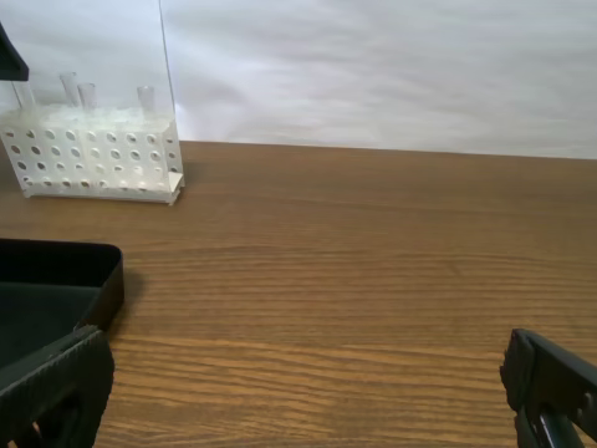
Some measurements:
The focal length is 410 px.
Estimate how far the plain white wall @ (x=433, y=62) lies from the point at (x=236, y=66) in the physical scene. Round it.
approx. 0.27 meters
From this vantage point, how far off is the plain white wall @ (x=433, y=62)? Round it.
approx. 0.55 meters
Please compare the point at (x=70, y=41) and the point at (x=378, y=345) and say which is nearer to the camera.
the point at (x=378, y=345)
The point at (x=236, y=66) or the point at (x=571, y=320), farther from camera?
the point at (x=236, y=66)
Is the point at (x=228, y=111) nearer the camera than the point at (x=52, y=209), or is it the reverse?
the point at (x=52, y=209)
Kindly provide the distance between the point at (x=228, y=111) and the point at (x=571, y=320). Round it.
approx. 0.49 meters
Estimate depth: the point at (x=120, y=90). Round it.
approx. 0.59 meters
